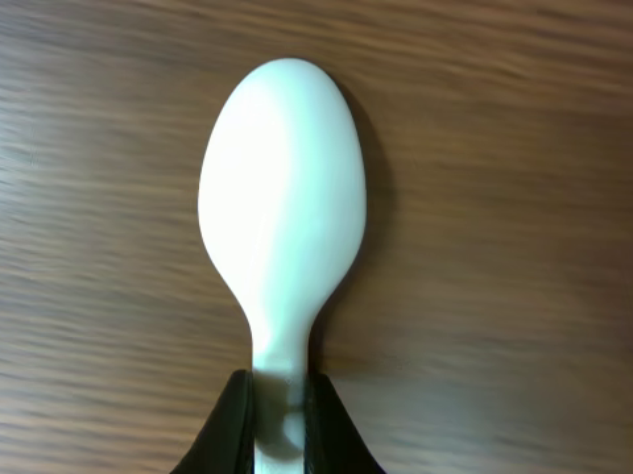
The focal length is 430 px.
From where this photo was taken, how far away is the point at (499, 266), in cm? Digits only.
9.8
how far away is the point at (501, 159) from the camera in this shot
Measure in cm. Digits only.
9.5
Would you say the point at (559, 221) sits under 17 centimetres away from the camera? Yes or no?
Yes.
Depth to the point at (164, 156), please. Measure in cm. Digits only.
9.0
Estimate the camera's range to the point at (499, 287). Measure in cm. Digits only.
9.8
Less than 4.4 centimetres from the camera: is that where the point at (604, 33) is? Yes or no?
No.
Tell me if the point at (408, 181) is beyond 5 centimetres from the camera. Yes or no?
Yes.
